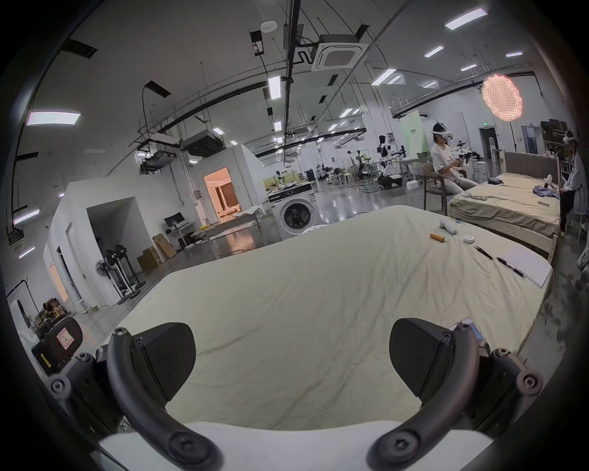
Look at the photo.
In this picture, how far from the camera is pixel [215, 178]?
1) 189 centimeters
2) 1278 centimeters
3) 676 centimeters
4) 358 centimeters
3)
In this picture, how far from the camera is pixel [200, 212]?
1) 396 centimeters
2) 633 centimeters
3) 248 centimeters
2)
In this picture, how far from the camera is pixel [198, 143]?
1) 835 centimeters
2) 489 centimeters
2)
